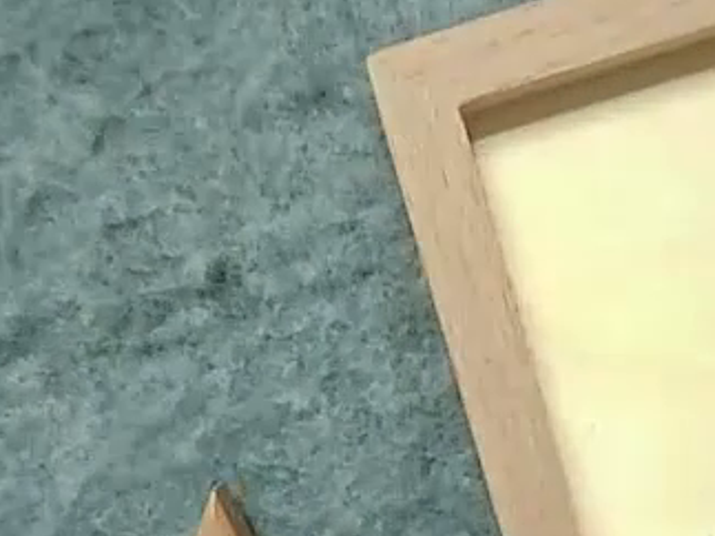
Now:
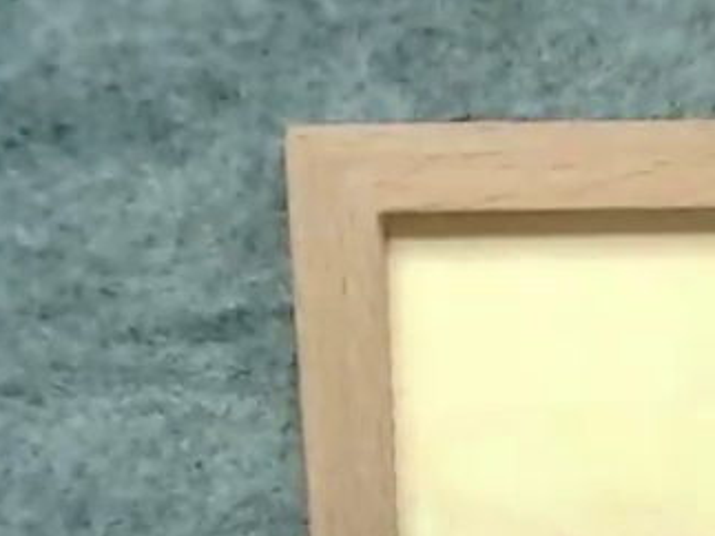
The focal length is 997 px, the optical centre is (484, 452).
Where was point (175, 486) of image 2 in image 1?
[31, 493]
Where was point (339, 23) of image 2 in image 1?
[11, 55]
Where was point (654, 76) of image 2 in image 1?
out of view
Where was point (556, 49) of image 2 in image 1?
[189, 4]
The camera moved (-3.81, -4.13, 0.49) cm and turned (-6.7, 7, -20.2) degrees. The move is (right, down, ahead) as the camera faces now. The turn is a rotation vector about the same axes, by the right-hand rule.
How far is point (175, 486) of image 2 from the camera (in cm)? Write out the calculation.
Match in image 1: (31, 493)
Lens distortion: small
Without the rotation = (31, 493) rotated by (6.7, -7, 20.2) degrees = (-93, 183)
Disparity in y = 183 − 486 = -303 px
Pixels from centre = 183 − 452 = -269 px
Depth = (focal length × move down − pixels from centre × move ahead) ÷ disparity = (997 × (-4.13) − (-269) × 0.49) ÷ (-303) = (-4117.61 − (-131.81)) ÷ (-303) = -3985.8 ÷ (-303) = 13.2 cm
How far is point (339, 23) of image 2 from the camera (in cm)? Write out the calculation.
Match in image 1: (11, 55)
Lens distortion: small
Without the rotation = (11, 55) rotated by (6.7, -7, 20.2) degrees = (31, -300)
Disparity in y = -300 − 23 = -323 px
Pixels from centre = -300 − 452 = -752 px
Depth = (focal length × move down − pixels from centre × move ahead) ÷ disparity = (997 × (-4.13) − (-752) × 0.49) ÷ (-323) = (-4117.61 − (-368.48)) ÷ (-323) = -3749.13 ÷ (-323) = 11.6 cm
